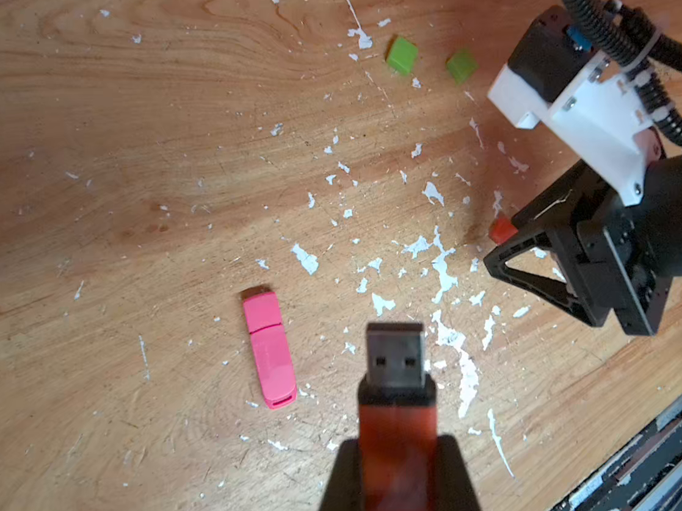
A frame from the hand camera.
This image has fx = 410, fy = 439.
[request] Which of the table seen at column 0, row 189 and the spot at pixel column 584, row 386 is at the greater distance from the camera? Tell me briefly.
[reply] The spot at pixel column 584, row 386 is more distant.
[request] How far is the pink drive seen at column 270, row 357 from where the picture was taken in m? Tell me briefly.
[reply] I'd say 0.239 metres.
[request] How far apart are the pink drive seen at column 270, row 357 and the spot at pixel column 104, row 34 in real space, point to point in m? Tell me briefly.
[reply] Straight line: 0.181 metres.
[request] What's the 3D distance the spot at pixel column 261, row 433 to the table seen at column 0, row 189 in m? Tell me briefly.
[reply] 0.169 metres or so.
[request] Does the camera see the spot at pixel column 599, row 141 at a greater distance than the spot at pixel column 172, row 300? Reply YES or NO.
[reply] NO.
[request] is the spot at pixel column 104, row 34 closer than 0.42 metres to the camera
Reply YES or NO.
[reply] YES.
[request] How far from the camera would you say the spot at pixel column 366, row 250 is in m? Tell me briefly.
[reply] Roughly 0.263 metres.
